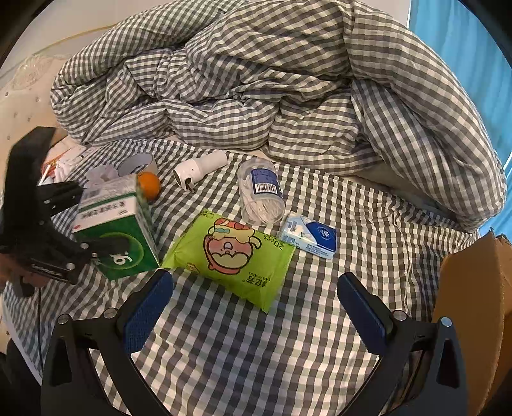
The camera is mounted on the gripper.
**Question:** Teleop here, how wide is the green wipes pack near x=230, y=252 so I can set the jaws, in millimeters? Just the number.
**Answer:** 77

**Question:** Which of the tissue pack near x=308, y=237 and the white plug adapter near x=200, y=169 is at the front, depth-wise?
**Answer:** tissue pack

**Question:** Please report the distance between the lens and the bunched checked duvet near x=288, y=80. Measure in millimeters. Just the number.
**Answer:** 271

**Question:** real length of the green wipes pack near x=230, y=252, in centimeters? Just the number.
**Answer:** 13.0

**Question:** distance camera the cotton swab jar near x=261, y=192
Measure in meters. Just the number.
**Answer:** 0.251

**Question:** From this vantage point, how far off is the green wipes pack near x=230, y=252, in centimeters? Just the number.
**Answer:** 21.5

